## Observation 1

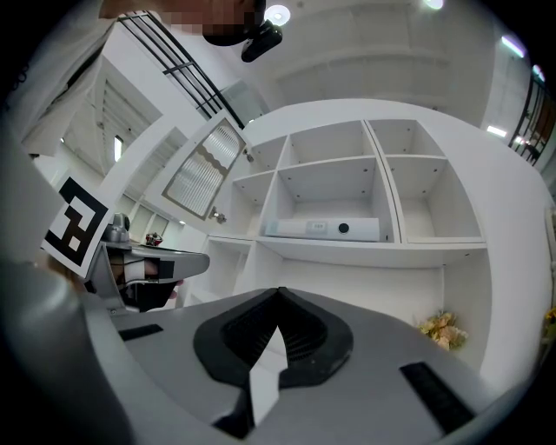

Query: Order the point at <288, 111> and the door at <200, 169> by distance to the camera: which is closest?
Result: Between the point at <288, 111> and the door at <200, 169>, the one that comes first in depth is the door at <200, 169>.
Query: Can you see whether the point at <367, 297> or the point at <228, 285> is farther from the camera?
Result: From the camera's viewpoint, the farther of the point at <367, 297> and the point at <228, 285> is the point at <228, 285>.
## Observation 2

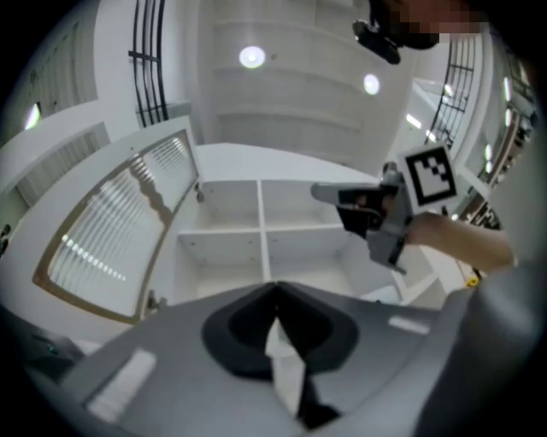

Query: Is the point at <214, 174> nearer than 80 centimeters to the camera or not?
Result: No
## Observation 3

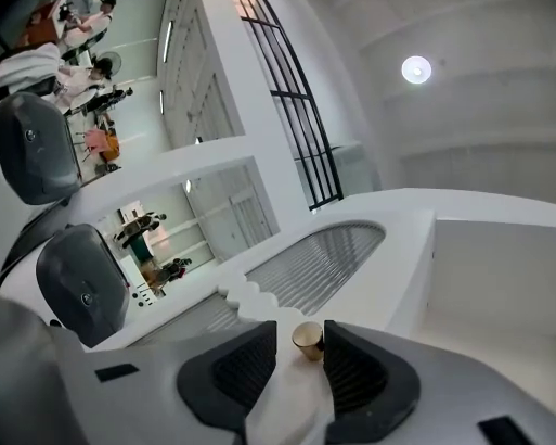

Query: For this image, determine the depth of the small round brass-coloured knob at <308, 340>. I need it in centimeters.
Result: The photo places the small round brass-coloured knob at <308, 340> at a depth of 9.7 centimeters.
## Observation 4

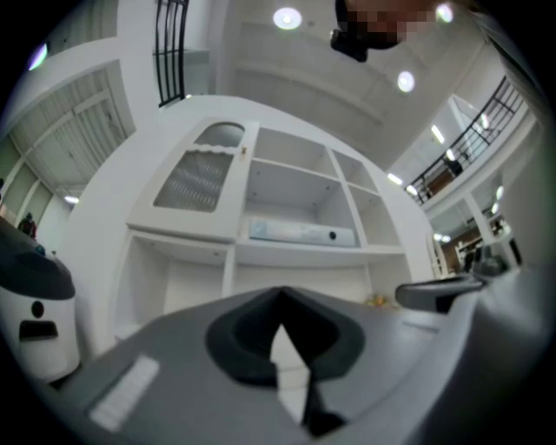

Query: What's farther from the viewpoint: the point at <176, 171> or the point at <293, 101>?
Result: Between the point at <293, 101> and the point at <176, 171>, the one that lies farther from the camera is the point at <293, 101>.
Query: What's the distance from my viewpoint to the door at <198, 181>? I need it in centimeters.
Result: The door at <198, 181> lies at roughly 32.8 centimeters from the camera.
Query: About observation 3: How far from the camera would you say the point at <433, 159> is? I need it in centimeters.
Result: From the lens, the point at <433, 159> is about 268.3 centimeters away.
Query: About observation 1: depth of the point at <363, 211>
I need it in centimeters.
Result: The range from the camera to the point at <363, 211> is 54.5 centimeters.
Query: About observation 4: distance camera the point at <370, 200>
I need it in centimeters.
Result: The point at <370, 200> is at a depth of 63.6 centimeters.
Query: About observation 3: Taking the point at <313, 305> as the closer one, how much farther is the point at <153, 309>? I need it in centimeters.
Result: The camera's distance to the point at <153, 309> is greater than its distance to the point at <313, 305> by 9.4 centimeters.
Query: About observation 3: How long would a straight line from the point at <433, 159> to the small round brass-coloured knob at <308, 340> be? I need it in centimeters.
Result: The segment joining the point at <433, 159> and the small round brass-coloured knob at <308, 340> has a length of 457.5 centimeters.
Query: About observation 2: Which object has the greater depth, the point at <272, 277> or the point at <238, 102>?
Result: Of the pair the point at <272, 277> and the point at <238, 102>, the one farther out is the point at <238, 102>.
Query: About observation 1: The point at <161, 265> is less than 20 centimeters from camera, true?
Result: Yes
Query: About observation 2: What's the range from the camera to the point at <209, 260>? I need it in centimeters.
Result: The point at <209, 260> appears at a camera distance of 48.8 centimeters.
